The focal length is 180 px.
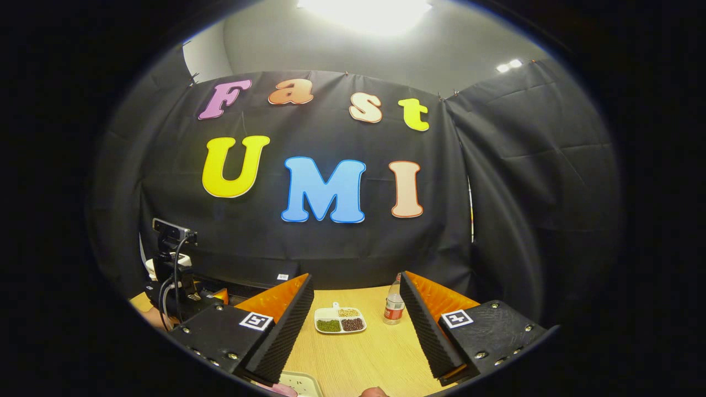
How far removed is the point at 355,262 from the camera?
695 mm

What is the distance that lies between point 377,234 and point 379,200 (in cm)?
16.5

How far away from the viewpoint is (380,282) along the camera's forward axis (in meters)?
0.715

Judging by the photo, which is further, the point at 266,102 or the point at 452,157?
the point at 452,157

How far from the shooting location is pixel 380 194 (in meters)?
0.750

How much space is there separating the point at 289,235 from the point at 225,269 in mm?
296

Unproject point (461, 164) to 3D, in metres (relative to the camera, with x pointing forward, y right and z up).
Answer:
(0.871, 0.631, 0.256)

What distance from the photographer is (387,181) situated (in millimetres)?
766

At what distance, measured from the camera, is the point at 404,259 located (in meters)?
0.750

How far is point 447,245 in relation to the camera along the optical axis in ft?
2.653

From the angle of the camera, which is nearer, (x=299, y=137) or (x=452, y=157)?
(x=299, y=137)

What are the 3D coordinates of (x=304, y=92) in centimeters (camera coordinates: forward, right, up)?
(70.9, -24.9, 63.3)

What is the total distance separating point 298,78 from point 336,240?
3.238 feet

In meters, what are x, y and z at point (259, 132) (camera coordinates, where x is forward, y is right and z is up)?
(0.634, -0.410, 0.349)

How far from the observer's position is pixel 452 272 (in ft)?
2.571

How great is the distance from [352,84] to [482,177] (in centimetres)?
93.4

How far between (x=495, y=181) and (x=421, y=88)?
0.888 m

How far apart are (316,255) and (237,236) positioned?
336 mm

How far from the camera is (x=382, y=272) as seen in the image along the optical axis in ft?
2.364

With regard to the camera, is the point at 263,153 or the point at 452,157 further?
the point at 452,157

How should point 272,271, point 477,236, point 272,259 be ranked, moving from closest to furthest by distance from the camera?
1. point 272,271
2. point 272,259
3. point 477,236

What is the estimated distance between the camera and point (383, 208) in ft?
2.456

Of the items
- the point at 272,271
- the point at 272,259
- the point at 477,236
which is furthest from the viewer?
the point at 477,236
